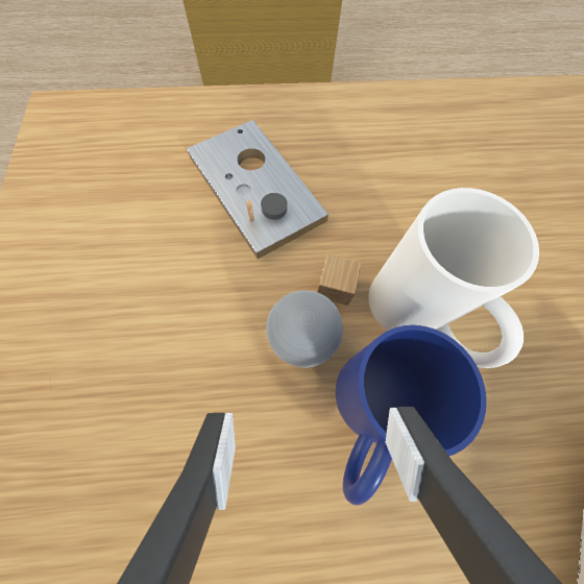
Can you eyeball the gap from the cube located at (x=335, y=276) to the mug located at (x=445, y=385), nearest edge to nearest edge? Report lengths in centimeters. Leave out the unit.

4.1

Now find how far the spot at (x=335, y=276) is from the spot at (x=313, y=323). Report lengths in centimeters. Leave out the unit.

5.8

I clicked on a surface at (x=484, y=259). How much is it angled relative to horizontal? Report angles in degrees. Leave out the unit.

90

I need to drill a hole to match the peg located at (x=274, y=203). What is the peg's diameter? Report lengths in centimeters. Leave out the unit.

2.4

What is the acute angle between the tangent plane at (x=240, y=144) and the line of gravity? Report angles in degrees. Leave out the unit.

89

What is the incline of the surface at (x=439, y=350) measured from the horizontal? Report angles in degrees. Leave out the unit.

90

